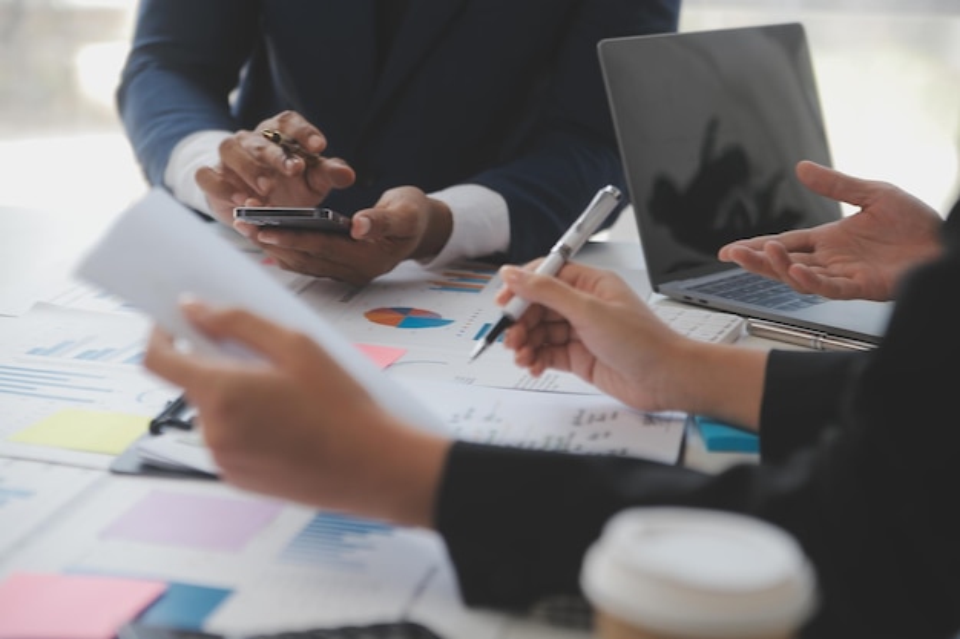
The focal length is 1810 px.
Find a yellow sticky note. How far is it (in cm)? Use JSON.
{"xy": [86, 431], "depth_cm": 113.9}
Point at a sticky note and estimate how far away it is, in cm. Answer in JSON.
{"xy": [193, 520], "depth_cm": 102.9}
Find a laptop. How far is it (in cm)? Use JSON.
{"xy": [724, 164], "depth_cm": 156.4}
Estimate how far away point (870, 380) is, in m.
0.894
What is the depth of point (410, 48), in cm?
164.8
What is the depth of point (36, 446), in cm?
111.6
